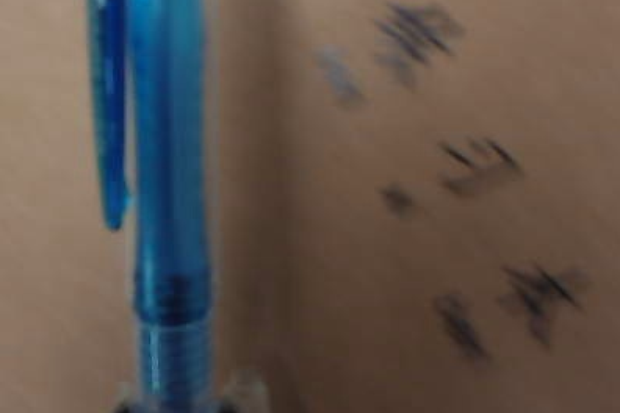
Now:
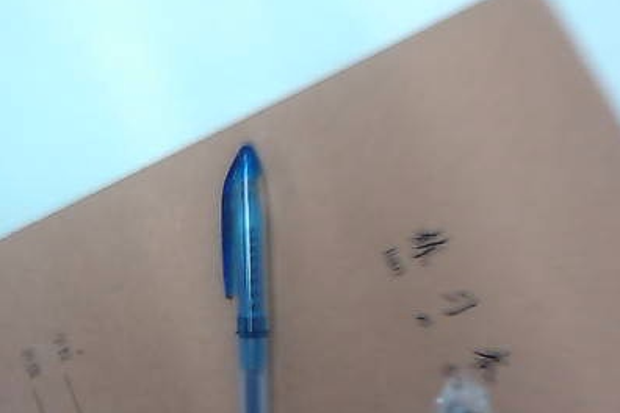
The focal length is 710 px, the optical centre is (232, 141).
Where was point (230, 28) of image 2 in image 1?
out of view
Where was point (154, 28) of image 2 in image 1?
out of view
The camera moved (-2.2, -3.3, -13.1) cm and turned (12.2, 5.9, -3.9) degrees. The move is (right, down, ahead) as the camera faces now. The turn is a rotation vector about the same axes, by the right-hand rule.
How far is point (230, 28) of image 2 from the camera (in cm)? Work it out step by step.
Same point in image 1: out of view, so can't triangulate
Depth ≈ 28.5 cm
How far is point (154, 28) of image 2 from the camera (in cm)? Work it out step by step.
Same point in image 1: out of view, so can't triangulate
Depth ≈ 28.9 cm
